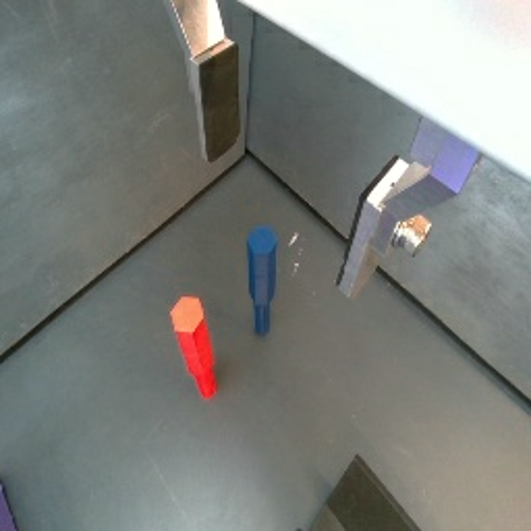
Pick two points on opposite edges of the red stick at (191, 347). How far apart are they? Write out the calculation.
True span ≈ 2.2 cm
Opposite edges: (180, 350), (211, 343)
Span in pixels = √((211 - 180)² + (350 - 343)²) = 32 px
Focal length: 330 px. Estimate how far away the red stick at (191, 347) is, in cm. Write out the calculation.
Distance from the camera = focal length · true span / span in pixels = 330 · 2.2 / 32 = 22.7 cm
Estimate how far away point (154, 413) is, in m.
0.286
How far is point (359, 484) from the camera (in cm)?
23.2
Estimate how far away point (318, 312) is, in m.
0.333
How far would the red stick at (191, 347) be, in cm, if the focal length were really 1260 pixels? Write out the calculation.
Distance from the camera = focal length · true span / span in pixels = 1260 · 2.2 / 32 = 86.6 cm
